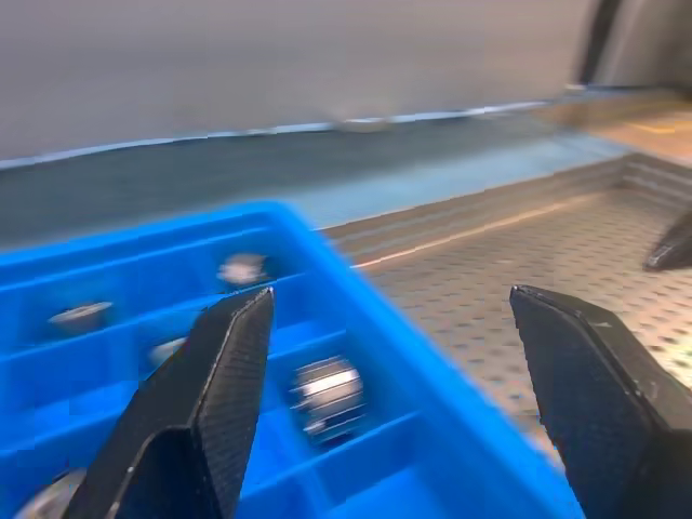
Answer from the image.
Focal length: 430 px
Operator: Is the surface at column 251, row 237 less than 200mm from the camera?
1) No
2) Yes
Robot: 1
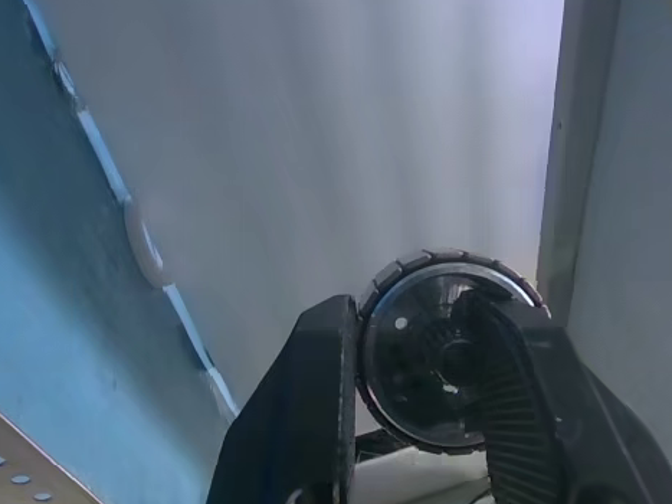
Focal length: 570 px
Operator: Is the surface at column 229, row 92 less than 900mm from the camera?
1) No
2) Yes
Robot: 2
